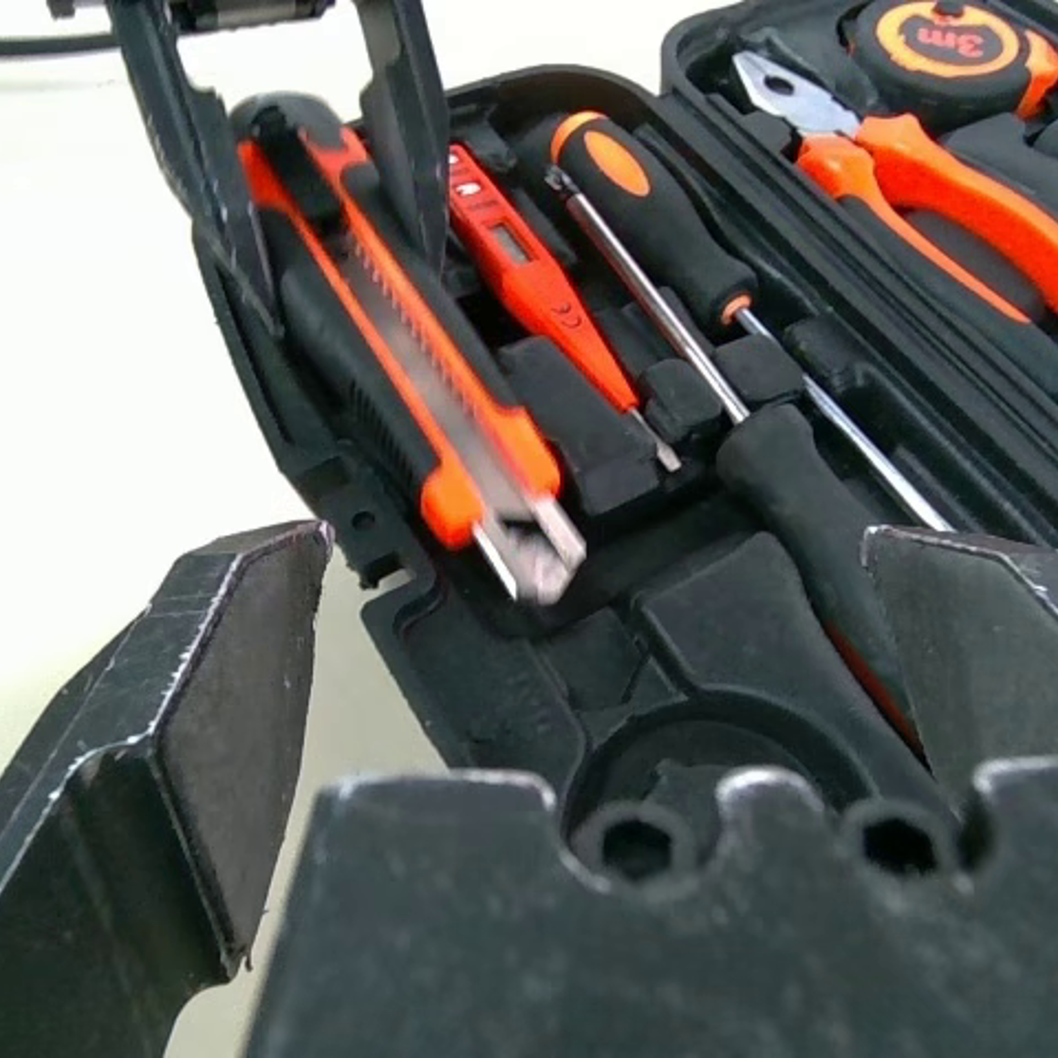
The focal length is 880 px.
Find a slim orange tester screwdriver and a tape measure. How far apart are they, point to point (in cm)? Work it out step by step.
Slim orange tester screwdriver: at (514, 258), depth ≈ 23.0 cm
Tape measure: at (951, 65), depth ≈ 27.2 cm
Gap across the image ≈ 15.5 cm
Depth gap = 27.2 - 23.0 = 4.2 cm
Total distance = √(gap across the image² + depth gap²) = √(15.5² + 4.2²) = 16.1 cm
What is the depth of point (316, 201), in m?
0.205
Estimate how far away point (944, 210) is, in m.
0.246
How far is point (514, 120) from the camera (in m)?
0.264
